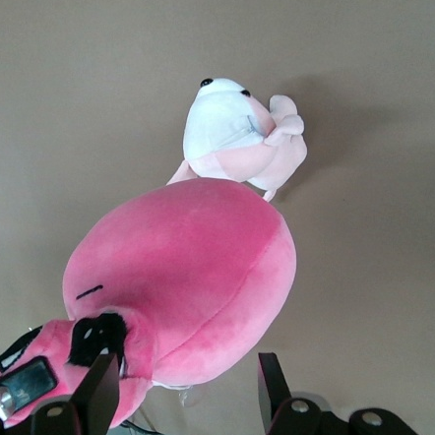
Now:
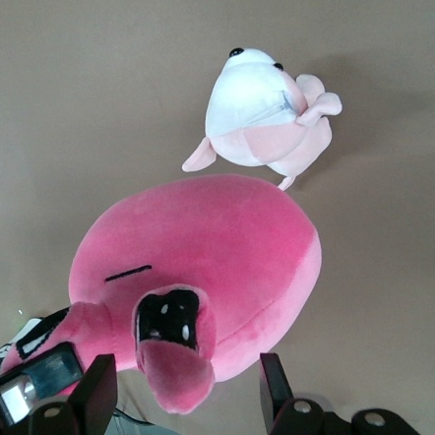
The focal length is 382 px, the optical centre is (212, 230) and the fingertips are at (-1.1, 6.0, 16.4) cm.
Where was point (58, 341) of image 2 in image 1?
[32, 355]
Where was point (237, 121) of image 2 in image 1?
[209, 145]
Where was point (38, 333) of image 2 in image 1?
[15, 349]
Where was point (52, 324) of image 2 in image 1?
[27, 340]
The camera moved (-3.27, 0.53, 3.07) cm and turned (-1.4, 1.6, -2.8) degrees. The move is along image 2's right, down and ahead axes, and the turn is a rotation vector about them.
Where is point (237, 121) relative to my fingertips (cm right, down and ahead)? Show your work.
In image 1: (209, 145)
Lens distortion: small
Without the rotation = (209, 145) rotated by (1.4, -1.6, 2.8) degrees = (203, 135)
Parallax in x = 203 - 237 = -34 px
Pixels from centre = 203 - 212 = -9 px
Depth = (focal length × move right - pixels from centre × move ahead) / parallax = (382 × (-3.27) - (-9) × 3.07) / (-34) = (-1249.14 - (-27.63)) / (-34) = -1221.51 / (-34) = 35.9 cm
Right of the camera = (x - centre x) × depth / focal length = (237 - 212) × 35.9 / 382 = 2.3 cm
Down from the camera = (y - centre y) × depth / focal length = (121 - 230) × 35.9 / 382 = -10.2 cm
Offset = (right, down, depth) - fingertips = (2.3, -10.2, 35.9) - (-1.1, 6.0, 16.4) = (3.4, -16.2, 19.5) cm
Would closing now pinch that exact spot? no
